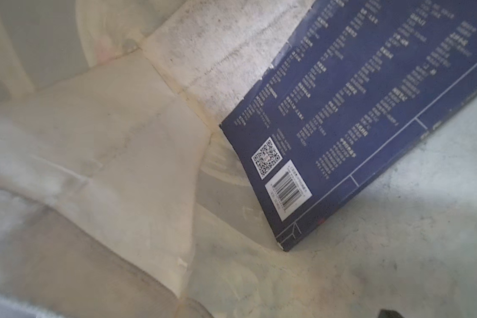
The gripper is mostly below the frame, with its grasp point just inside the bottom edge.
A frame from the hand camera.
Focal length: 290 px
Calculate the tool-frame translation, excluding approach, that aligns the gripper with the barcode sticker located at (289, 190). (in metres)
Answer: It's 0.019 metres to the right and 0.021 metres down.
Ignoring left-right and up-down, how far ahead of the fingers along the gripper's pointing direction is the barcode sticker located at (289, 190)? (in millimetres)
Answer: 103 millimetres.
